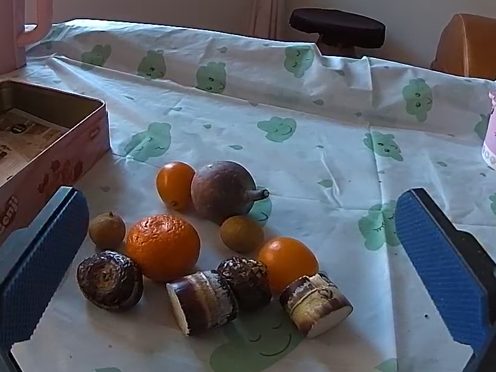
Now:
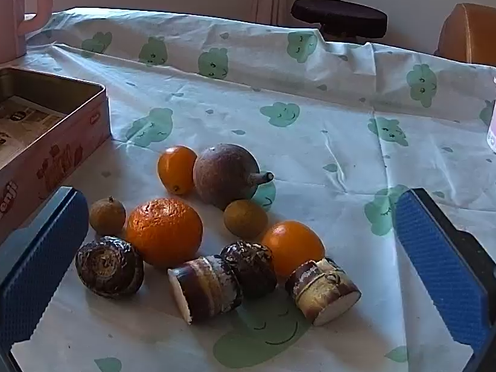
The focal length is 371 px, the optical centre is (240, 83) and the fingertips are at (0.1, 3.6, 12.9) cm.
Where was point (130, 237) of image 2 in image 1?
[129, 251]
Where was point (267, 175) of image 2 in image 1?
[263, 192]
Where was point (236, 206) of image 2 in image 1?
[233, 222]
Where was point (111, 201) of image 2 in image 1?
[111, 216]
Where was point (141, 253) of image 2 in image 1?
[140, 267]
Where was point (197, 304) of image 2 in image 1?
[194, 317]
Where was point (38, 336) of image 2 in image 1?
[39, 341]
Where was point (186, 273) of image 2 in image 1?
[184, 287]
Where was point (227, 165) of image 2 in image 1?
[224, 183]
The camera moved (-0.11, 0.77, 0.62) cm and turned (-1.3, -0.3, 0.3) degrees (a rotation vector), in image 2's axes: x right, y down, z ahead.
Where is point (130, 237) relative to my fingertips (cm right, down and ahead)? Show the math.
Match in image 1: (129, 251)
Lens distortion: too large to triangulate
Depth: about 19.7 cm
Right of the camera: about -6.5 cm
Down from the camera: about 9.0 cm
From the fingertips = (right, down, depth) - fingertips = (-6.5, 9.0, 19.7) - (0.1, 3.6, 12.9) = (-6.6, 5.4, 6.8) cm
Is that point where the fingertips would close? no
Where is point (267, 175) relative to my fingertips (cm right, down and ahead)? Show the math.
Match in image 1: (263, 192)
Lens distortion: small
Without the rotation = (263, 192) rotated by (1.3, 0.3, -0.3) degrees = (265, 183)
Disparity in y = 183 - 175 = 8 px, too small to triangulate
Depth: about 24.3 cm
Right of the camera: about 1.8 cm
Down from the camera: about 6.2 cm
From the fingertips = (right, down, depth) - fingertips = (1.8, 6.2, 24.3) - (0.1, 3.6, 12.9) = (1.7, 2.6, 11.4) cm
Is that point where the fingertips would close? no
